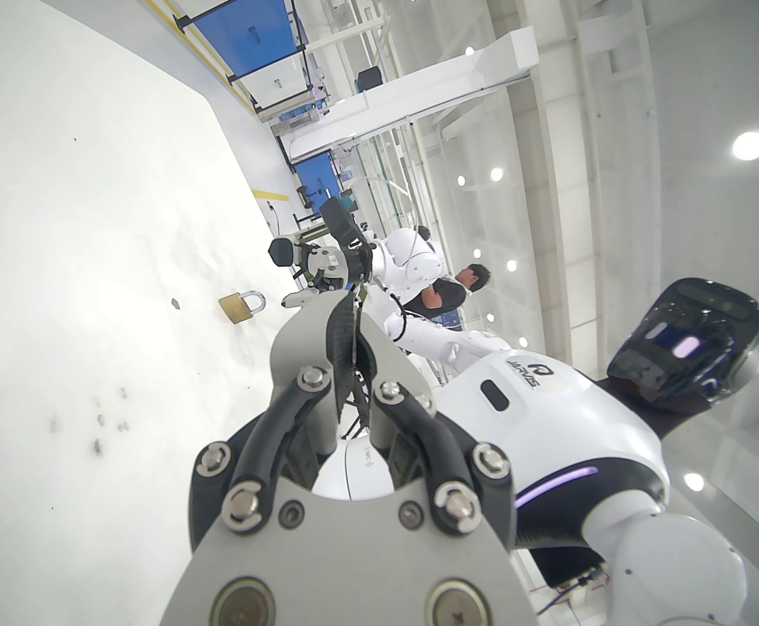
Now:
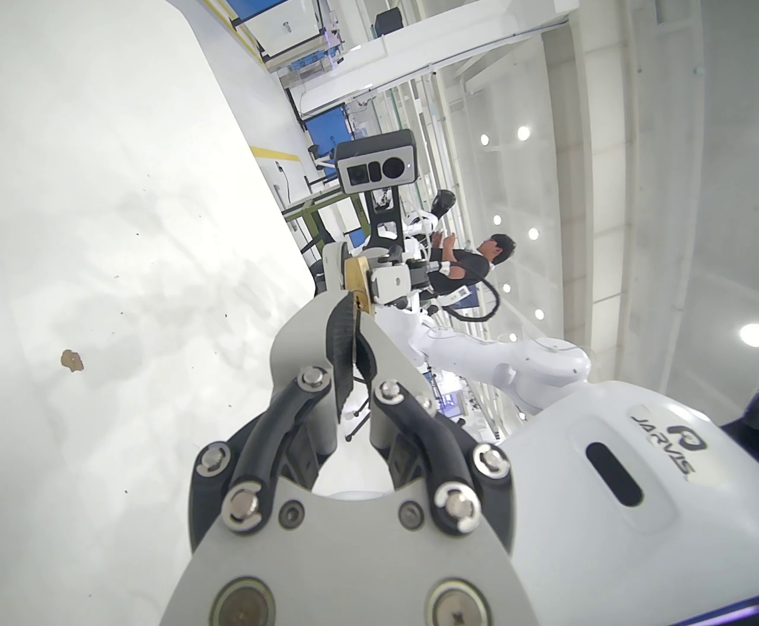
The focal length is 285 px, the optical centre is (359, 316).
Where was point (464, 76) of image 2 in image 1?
[440, 125]
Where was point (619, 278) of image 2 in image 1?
[592, 302]
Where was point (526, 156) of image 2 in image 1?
[500, 195]
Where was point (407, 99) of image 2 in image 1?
[388, 145]
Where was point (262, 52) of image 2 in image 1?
[255, 104]
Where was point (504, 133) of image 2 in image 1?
[479, 174]
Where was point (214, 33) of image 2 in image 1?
[212, 87]
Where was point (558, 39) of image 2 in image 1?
[521, 91]
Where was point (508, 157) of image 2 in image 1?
[483, 196]
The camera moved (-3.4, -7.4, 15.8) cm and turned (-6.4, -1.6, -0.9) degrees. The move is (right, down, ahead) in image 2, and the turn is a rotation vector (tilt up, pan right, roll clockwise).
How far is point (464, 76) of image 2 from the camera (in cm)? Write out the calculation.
In image 1: (440, 125)
Lens distortion: too large to triangulate
Estimated depth ≈ 456.0 cm
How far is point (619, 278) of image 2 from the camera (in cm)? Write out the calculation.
In image 1: (592, 302)
Lens distortion: too large to triangulate
Estimated depth ≈ 354.4 cm
